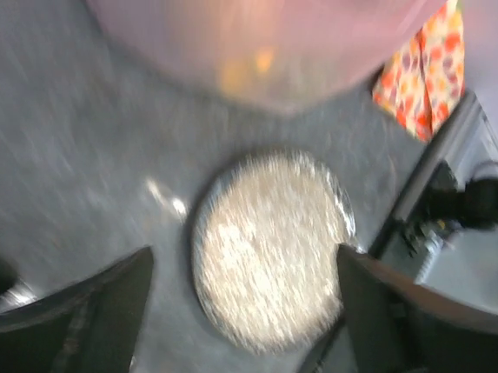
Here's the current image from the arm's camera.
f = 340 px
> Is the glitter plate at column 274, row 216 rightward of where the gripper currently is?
yes
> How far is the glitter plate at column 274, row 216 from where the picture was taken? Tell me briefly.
466 millimetres, roughly.
